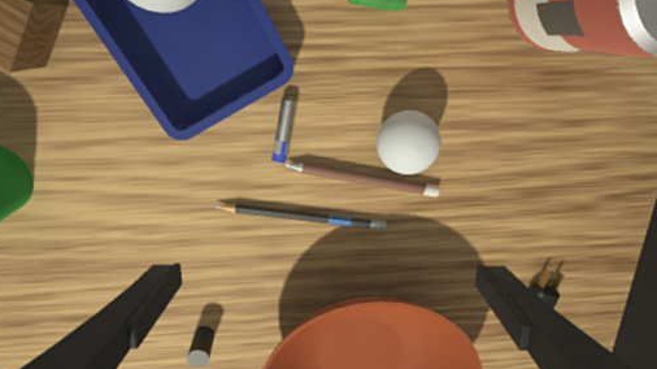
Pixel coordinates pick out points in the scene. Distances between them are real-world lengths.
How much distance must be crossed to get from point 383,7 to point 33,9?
19.9cm

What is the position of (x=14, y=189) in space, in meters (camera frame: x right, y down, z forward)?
(-0.206, 0.003, 0.281)

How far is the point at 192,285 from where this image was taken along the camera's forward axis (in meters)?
0.340

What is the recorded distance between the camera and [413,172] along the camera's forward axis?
0.289m

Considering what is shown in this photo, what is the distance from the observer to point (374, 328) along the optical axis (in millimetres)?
365

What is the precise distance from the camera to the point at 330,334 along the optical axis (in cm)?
36.3

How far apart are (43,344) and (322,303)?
0.232m

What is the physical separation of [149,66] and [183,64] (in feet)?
0.071

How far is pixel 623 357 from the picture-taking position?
68.5 cm

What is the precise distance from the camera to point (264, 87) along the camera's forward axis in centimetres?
27.3

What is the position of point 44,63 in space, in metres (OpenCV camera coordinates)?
(-0.179, -0.076, 0.274)

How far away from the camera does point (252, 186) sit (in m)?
0.318

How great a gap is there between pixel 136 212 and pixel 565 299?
0.365 metres

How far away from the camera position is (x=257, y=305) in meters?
0.352
